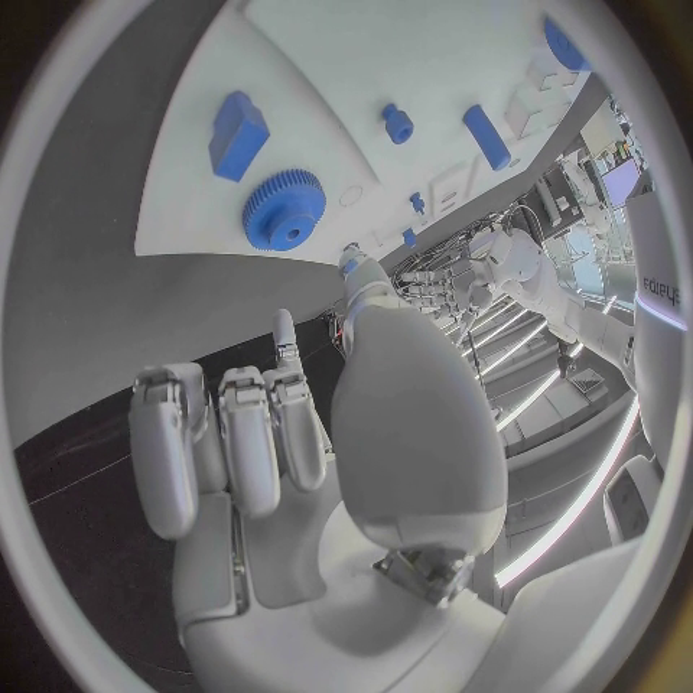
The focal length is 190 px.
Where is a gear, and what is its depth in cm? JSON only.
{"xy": [282, 212], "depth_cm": 10.9}
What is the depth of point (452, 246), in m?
0.56
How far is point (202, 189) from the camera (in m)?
0.08
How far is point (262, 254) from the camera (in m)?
0.17
